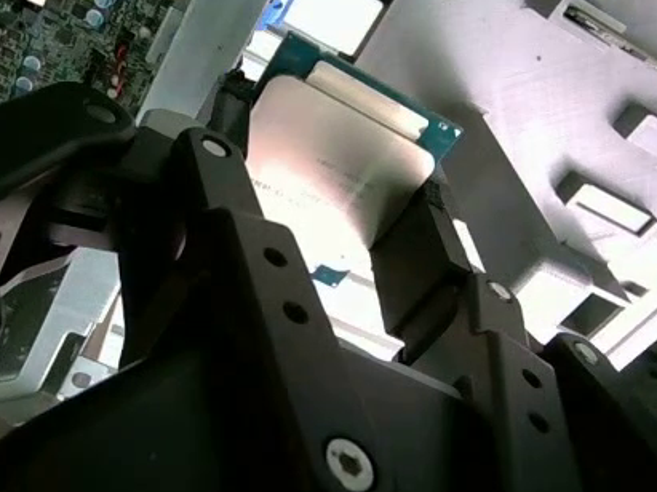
The photo places the surface at (291, 448) at a depth of 6 centimeters.
In this image, the depth of the surface at (95, 446) is roughly 6 centimeters.
The surface at (497, 363) appears at a camera distance of 10 centimeters.
From the camera's viewpoint, the closer of the surface at (394, 77) and the surface at (232, 213) is the surface at (232, 213).
Subtracting the depth of the surface at (381, 273) from that of the surface at (469, 51) gives 17 centimeters.
